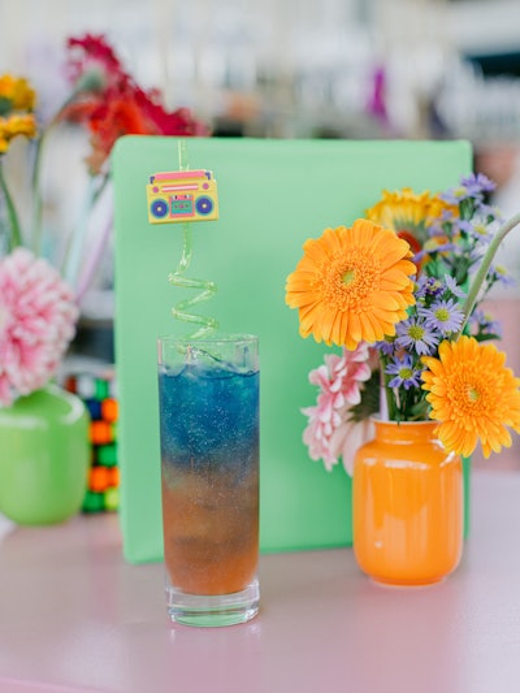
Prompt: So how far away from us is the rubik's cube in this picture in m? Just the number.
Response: 0.997

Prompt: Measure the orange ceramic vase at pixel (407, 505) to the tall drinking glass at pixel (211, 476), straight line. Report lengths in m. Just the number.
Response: 0.118

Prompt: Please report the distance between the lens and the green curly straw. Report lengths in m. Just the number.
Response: 0.807

